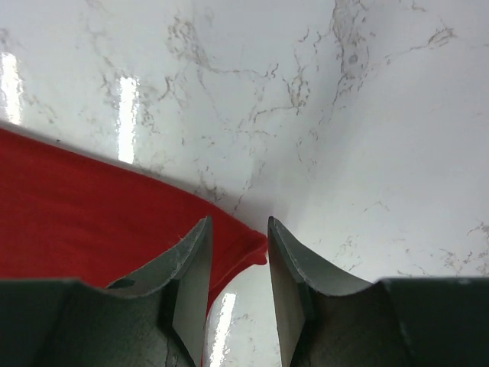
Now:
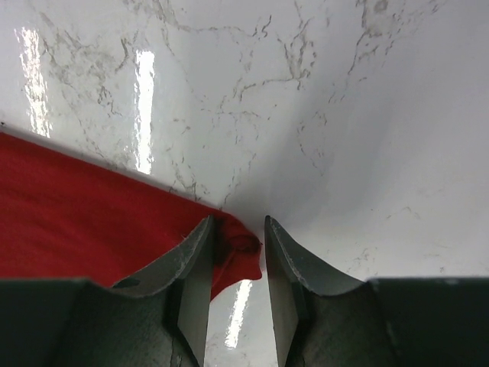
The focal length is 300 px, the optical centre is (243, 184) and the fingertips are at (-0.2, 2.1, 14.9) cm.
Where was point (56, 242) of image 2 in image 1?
[94, 239]
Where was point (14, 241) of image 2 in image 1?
[53, 241]
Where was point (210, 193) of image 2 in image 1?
[228, 194]
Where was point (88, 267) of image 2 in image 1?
[119, 261]
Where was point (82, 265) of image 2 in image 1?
[115, 259]
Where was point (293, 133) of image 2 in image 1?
[293, 146]
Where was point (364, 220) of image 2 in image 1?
[347, 213]
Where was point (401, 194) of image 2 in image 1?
[373, 192]
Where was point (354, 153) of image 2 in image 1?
[338, 161]
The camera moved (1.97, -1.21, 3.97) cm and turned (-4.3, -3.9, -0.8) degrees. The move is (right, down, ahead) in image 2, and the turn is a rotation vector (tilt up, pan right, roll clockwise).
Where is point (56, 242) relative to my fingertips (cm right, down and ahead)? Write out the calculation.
Match in image 1: (94, 239)
Lens distortion: small
Without the rotation = (94, 239) rotated by (4.3, 3.9, 0.8) degrees = (119, 213)
Disparity in x = 119 − 56 = 63 px
Pixels from centre = 119 − 243 = -124 px
Depth = (focal length × move right − pixels from centre × move ahead) ÷ disparity = (300 × 1.97 − (-124) × 3.97) ÷ 63 = (591 − (-492.28)) ÷ 63 = 1083.28 ÷ 63 = 17.2 cm
Right of the camera ≈ -10.9 cm
Down from the camera ≈ 3.4 cm
From the fingertips = (right, down, depth) − fingertips = (-10.9, 3.4, 17.2) − (-0.2, 2.1, 14.9) = (-10.7, 1.3, 2.3) cm
Between the fingers? no
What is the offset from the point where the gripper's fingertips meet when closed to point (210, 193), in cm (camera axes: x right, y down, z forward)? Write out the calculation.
Match in image 1: (228, 194)
Lens distortion: small
Without the rotation = (228, 194) rotated by (4.3, 3.9, 0.8) degrees = (248, 171)
Disparity in x = 248 − 210 = 38 px
Pixels from centre = 248 − 243 = 5 px
Depth = (focal length × move right − pixels from centre × move ahead) ÷ disparity = (300 × 1.97 − 5 × 3.97) ÷ 38 = (591 − 19.85) ÷ 38 = 571.15 ÷ 38 = 15.0 cm
Right of the camera = (x − centre x) × depth ÷ focal length = (210 − 243) × 15.0 ÷ 300 = -1.6 cm
Down from the camera = (y − centre y) × depth ÷ focal length = (193 − 184) × 15.0 ÷ 300 = 0.5 cm
From the fingertips = (right, down, depth) − fingertips = (-1.6, 0.5, 15.0) − (-0.2, 2.1, 14.9) = (-1.4, -1.6, 0.1) cm
Between the fingers? maybe
